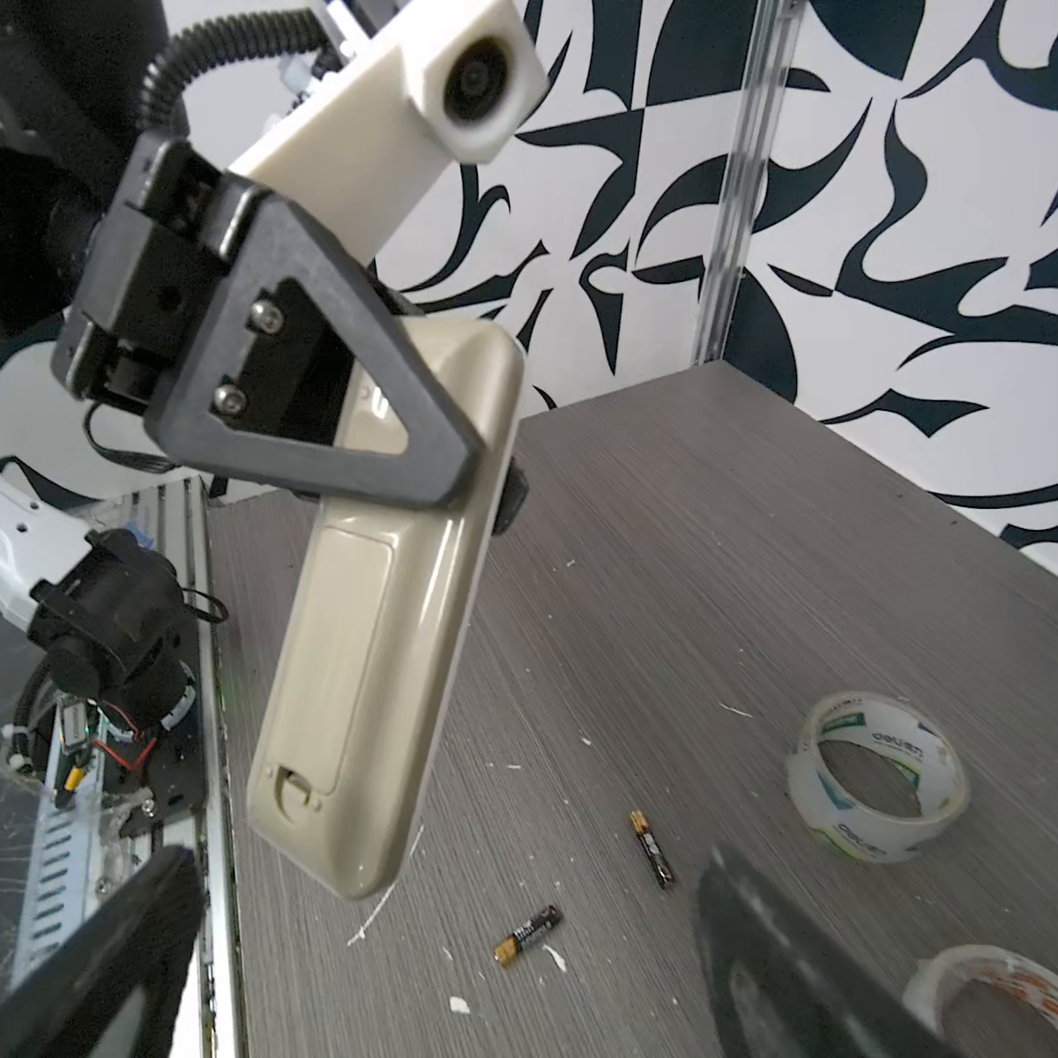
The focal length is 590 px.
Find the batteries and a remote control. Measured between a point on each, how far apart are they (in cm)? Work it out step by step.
Batteries: at (526, 935), depth ≈ 35.2 cm
Remote control: at (373, 641), depth ≈ 13.7 cm
Gap across the image ≈ 20.9 cm
Depth gap = 35.2 − 13.7 = 21.5 cm
Straight-line distance = √(gap across the image² + depth gap²) = √(20.9² + 21.5²) = 30.0 cm
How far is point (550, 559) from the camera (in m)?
0.581
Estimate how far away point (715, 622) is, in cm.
50.9
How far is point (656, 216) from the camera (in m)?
0.749
